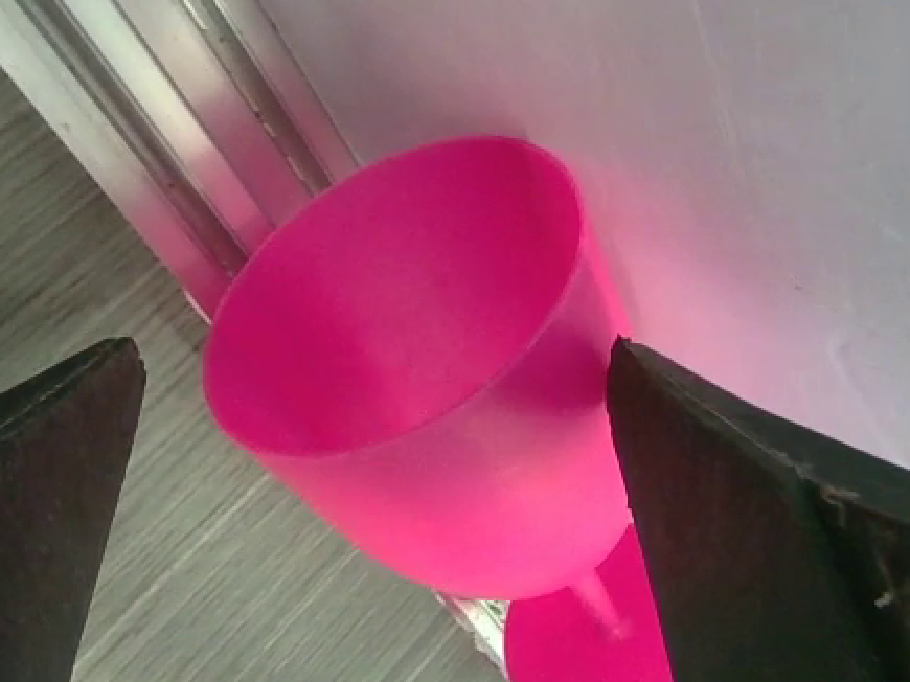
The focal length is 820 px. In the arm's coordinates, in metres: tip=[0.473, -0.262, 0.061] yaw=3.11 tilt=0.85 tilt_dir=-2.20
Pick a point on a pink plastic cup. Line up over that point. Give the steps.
Pink plastic cup: pixel (408, 344)
Where the gripper would land: (370, 356)
Error right in the image ≈ 0.024 m
Error up in the image ≈ -0.007 m
Image right, in the arm's axes = (cos(yaw), sin(yaw)) = (cos(3.11), sin(3.11)) = (-1.000, 0.032)
Image up, in the arm's axes = (-sin(yaw), cos(yaw)) = (-0.032, -1.000)
Move = error right × image right + error up × image up = 0.024 × (-1.000, 0.032) + (-0.007) × (-0.032, -1.000) = (-0.024, 0.008) m
New position = tip + move = (0.473, -0.262) + (-0.024, 0.008) = (0.449, -0.254) m
Distance to move = √((-0.024)² + 0.008²) = 0.025 m
Lined up before moving (within 0.02 m)? 0.025 ≥ 0.02, so no
